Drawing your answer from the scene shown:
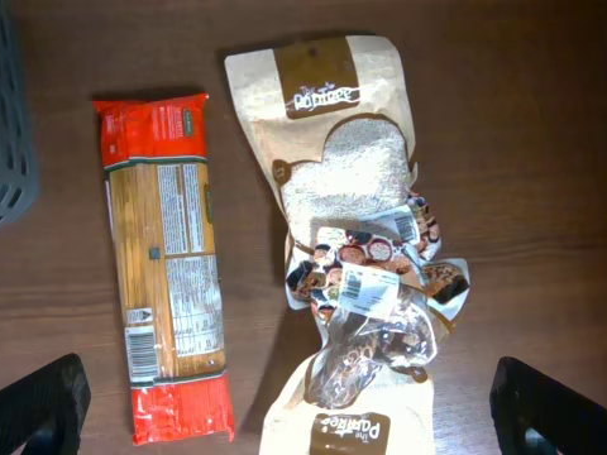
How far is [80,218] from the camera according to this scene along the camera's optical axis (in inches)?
14.01

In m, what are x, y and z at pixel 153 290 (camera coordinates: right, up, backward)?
(-0.121, -0.051, -0.329)

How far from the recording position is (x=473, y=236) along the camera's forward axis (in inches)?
16.18

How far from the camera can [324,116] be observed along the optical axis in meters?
0.378

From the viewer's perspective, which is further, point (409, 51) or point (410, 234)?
point (409, 51)

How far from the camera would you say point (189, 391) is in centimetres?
32.8

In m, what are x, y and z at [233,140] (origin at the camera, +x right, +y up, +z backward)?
(-0.065, 0.081, -0.380)

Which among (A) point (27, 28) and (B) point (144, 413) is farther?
(A) point (27, 28)

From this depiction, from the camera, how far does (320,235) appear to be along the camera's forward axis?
350mm

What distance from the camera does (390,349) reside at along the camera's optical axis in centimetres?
35.2

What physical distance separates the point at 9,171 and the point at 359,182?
0.271 m

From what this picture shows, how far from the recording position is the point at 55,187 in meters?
0.354

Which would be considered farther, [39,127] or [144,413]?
[39,127]

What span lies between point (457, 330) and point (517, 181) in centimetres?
16.3

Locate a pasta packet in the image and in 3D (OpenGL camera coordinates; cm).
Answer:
(166, 266), at (-11.2, -3.1, -33.1)

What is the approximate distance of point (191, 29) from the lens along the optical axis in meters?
0.380

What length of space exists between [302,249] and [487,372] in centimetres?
22.4

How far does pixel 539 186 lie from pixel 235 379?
356 mm
